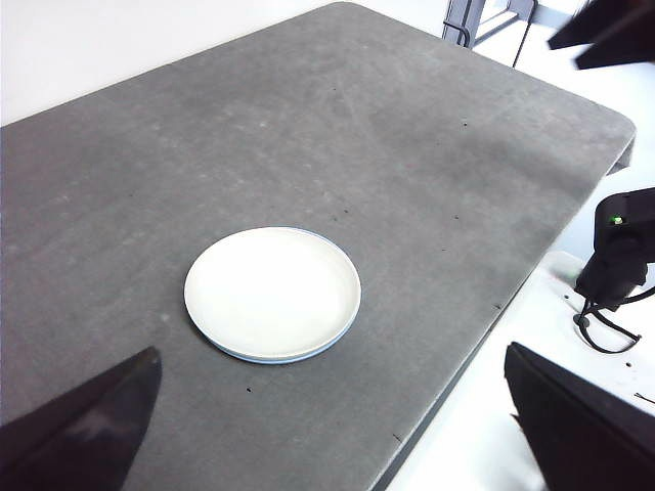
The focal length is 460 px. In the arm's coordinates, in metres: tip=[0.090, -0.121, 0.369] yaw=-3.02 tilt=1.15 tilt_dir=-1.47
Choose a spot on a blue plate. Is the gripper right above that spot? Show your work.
Blue plate: pixel (268, 358)
Where the gripper would land: below the image
Offset right in the image ~ -0.060 m
Offset up in the image ~ 0.204 m
Image right, in the arm's axes = (cos(yaw), sin(yaw)) = (cos(-3.02), sin(-3.02)) = (-0.993, -0.121)
Image up, in the arm's axes = (-sin(yaw), cos(yaw)) = (0.121, -0.993)
Move = offset right * image right + offset up * image up = -0.060 * (-0.993, -0.121) + 0.204 * (0.121, -0.993) = (0.084, -0.195) m
New position = tip + move = (0.090, -0.121) + (0.084, -0.195) = (0.174, -0.316) m
Distance to move = sqrt(0.084**2 + (-0.195)**2) = 0.212 m
Lined up (within 0.02 m)? 0.212 >= 0.02, so no
